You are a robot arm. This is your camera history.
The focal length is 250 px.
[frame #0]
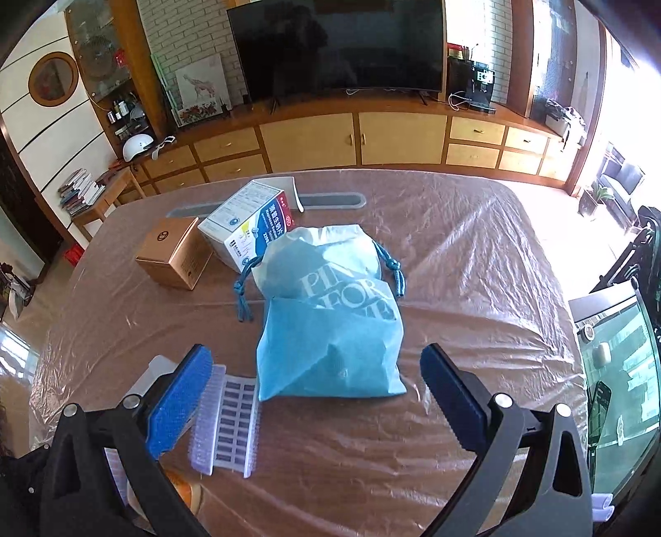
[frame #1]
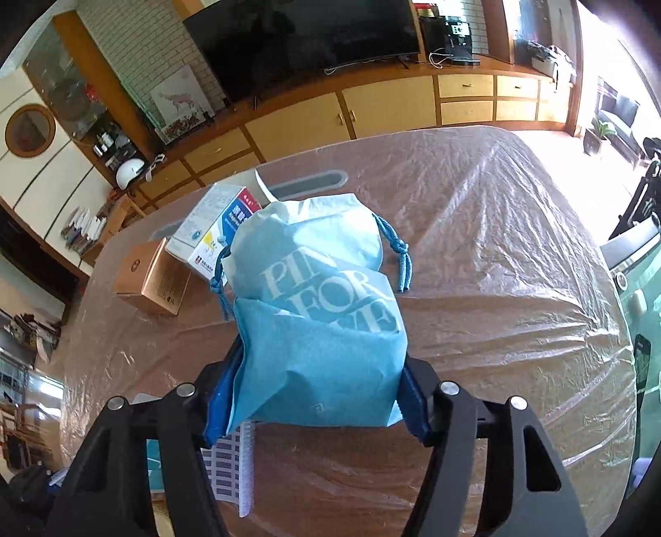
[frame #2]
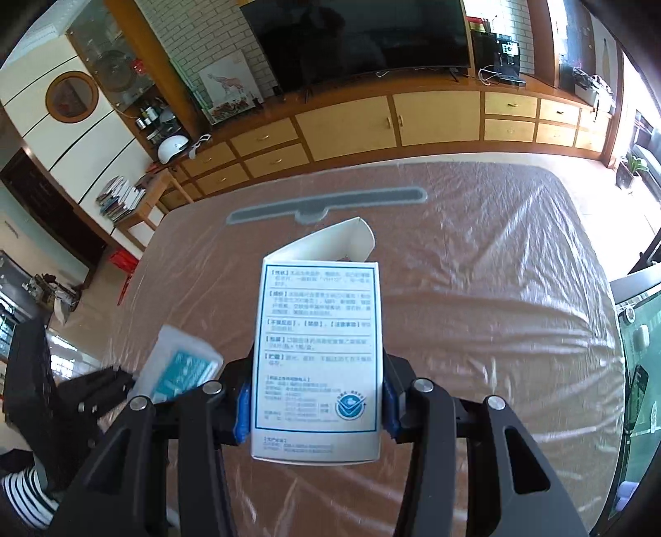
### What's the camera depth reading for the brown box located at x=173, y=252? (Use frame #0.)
From where the picture was taken, the brown box located at x=173, y=252 is about 19.9 cm away.

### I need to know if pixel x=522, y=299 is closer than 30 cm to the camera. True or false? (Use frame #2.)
True.

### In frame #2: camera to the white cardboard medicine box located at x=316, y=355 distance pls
The distance between the lens and the white cardboard medicine box located at x=316, y=355 is 8.9 cm.

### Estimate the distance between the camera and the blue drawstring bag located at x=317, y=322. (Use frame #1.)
The blue drawstring bag located at x=317, y=322 lies at roughly 9.2 cm from the camera.

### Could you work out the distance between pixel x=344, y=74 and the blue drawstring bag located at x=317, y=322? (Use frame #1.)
A straight line from pixel x=344, y=74 to the blue drawstring bag located at x=317, y=322 would be 163.7 cm long.

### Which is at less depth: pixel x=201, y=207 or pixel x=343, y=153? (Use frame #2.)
The nearer to the camera, of pixel x=201, y=207 and pixel x=343, y=153, is pixel x=201, y=207.

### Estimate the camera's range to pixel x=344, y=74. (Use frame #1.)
The distance between the camera and pixel x=344, y=74 comes out to 115.4 cm.

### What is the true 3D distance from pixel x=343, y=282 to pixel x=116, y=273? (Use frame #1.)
The distance separating pixel x=343, y=282 and pixel x=116, y=273 is roughly 37.4 cm.

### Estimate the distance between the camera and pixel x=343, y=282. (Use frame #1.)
The distance between the camera and pixel x=343, y=282 comes out to 9.9 cm.

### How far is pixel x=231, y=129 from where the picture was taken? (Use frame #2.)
Pixel x=231, y=129 is at a depth of 141.8 cm.

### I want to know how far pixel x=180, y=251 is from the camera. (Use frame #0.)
The camera sees pixel x=180, y=251 at a depth of 20.4 cm.

